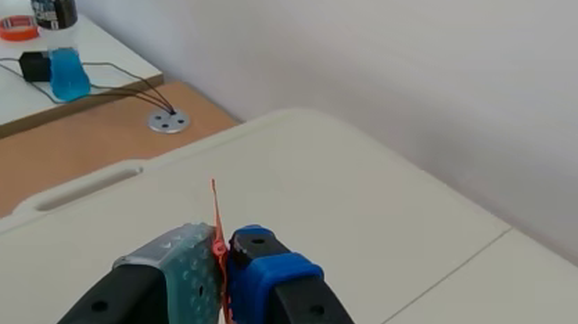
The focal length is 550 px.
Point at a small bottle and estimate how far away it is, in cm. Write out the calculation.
Pixel: (54, 9)
Edge pixels: (34, 10), (73, 2)
Apparent size = sqrt((73 - 34)**2 + (10 - 2)**2) = 40 px
Actual size ~ 6.5 cm
Depth = focal length * actual size / apparent size = 550 * 6.5 / 40 = 89.4 cm
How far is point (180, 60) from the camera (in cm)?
104.9
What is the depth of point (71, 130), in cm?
93.6
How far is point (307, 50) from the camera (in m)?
0.779
